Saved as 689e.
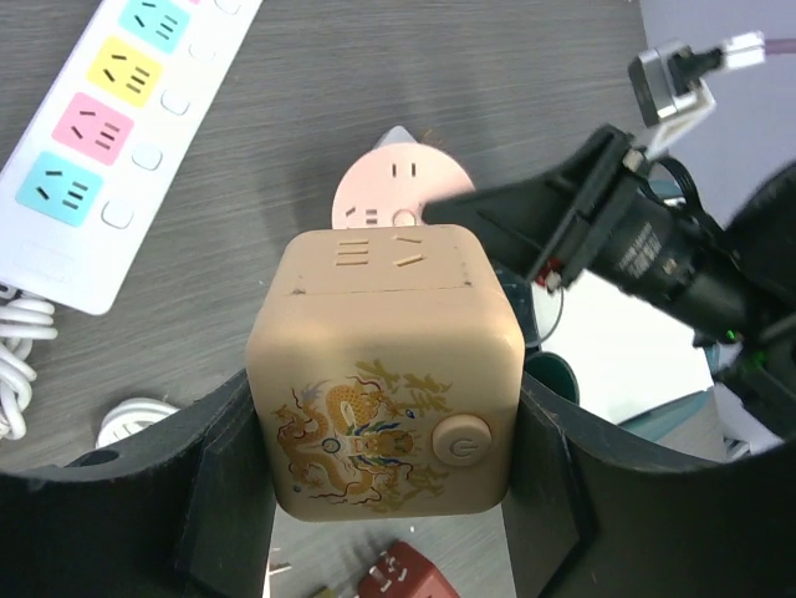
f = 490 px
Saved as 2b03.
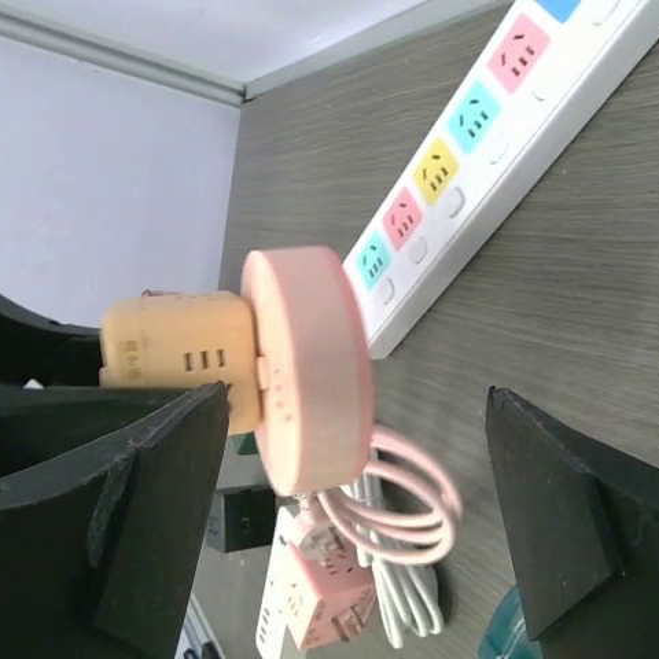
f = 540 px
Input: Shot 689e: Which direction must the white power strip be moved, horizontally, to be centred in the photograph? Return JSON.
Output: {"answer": "right"}
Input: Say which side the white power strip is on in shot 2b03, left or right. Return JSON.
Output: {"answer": "right"}
